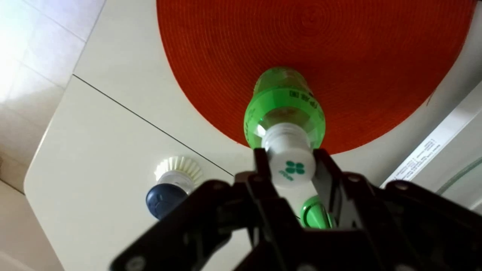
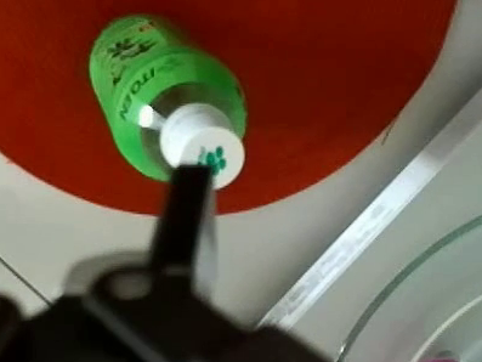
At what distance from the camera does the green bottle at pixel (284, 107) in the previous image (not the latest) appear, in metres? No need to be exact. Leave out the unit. 0.21
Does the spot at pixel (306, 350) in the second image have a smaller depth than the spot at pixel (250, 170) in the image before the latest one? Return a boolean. True
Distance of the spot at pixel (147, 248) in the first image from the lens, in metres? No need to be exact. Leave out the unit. 0.09
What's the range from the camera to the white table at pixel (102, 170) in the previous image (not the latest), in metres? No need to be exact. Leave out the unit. 0.43
